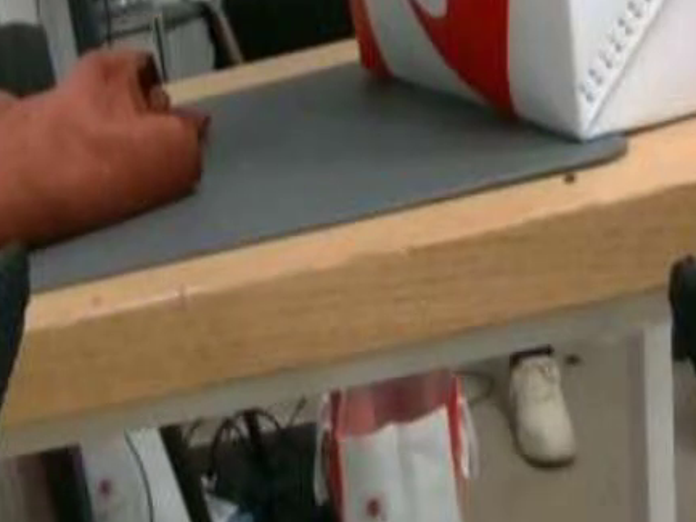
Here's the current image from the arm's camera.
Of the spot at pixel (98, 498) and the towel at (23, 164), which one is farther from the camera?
Farther: the spot at pixel (98, 498)
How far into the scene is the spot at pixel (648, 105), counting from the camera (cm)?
26.3 cm from the camera.
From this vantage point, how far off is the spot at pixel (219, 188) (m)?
Somewhere near 0.307 m.
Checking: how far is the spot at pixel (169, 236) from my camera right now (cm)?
Depth: 25.8 cm.
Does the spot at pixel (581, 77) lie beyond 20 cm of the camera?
yes
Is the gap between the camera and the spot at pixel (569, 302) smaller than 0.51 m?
yes
